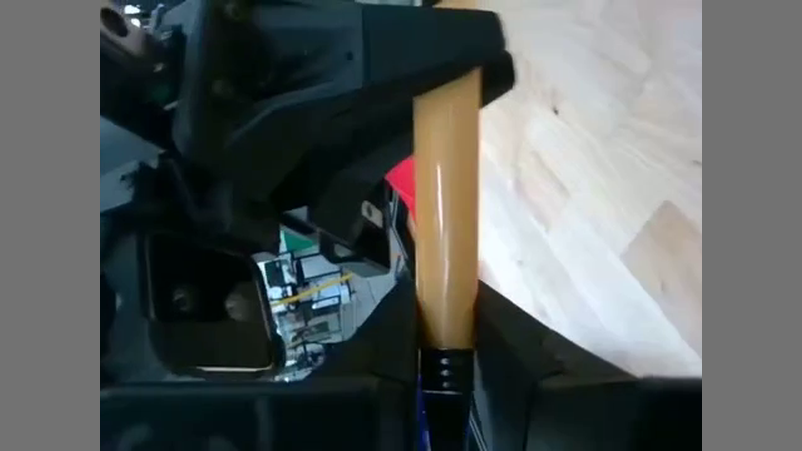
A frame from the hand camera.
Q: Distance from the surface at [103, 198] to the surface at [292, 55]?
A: about 7 centimeters
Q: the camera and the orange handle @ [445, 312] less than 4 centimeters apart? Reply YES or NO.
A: NO
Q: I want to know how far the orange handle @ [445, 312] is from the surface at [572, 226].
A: about 21 centimeters
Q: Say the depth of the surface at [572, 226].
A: about 27 centimeters
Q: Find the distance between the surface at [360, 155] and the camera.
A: about 13 centimeters
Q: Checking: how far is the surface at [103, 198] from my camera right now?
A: about 12 centimeters
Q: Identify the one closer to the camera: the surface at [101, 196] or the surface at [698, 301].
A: the surface at [101, 196]
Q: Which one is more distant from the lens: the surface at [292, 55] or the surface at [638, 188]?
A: the surface at [638, 188]
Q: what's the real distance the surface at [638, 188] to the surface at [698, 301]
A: about 6 centimeters
